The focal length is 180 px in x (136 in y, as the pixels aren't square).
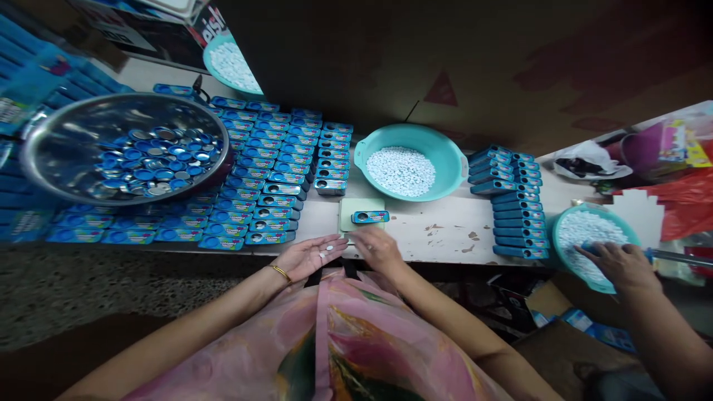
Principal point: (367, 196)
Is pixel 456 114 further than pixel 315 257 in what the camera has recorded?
Yes

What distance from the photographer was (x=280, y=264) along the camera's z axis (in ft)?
0.93

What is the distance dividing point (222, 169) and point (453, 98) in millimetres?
585

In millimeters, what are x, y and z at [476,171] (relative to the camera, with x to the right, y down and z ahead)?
(380, -116, 617)

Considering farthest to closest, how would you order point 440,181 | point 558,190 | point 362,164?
point 558,190, point 440,181, point 362,164

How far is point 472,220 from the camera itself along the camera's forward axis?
61.2 cm

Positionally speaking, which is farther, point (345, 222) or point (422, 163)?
point (422, 163)

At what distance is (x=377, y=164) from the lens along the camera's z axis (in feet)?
1.90

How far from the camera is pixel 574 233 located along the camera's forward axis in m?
0.53

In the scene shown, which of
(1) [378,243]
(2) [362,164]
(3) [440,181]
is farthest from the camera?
(3) [440,181]

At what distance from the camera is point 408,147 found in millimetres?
618

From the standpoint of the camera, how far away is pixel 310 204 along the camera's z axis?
53.8 cm

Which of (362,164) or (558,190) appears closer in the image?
(362,164)

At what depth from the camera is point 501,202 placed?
60.7 centimetres

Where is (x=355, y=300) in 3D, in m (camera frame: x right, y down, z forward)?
(-0.014, 0.154, 0.195)

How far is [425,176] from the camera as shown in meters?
0.60

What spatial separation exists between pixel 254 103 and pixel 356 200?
451 millimetres

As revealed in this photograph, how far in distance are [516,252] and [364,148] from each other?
1.966 ft

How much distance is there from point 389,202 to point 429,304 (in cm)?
34.9

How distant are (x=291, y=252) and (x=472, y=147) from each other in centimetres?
73.9

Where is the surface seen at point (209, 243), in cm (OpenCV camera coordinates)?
(-34.7, 13.7, 38.6)

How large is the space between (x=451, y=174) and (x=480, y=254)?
0.37 m

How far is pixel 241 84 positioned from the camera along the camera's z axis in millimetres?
475
